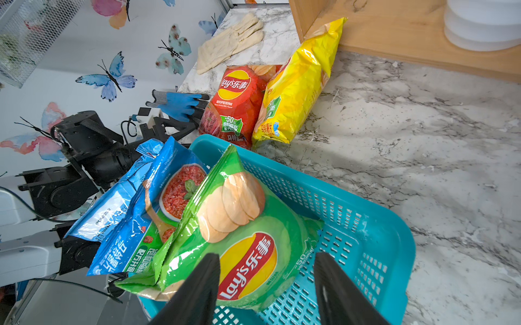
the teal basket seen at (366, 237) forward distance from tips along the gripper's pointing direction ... 115mm
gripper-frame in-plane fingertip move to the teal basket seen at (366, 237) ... right: 139mm; down: 107mm
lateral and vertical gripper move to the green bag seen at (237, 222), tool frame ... left: 23mm; down: 35mm
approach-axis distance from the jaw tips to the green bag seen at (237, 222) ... 65mm
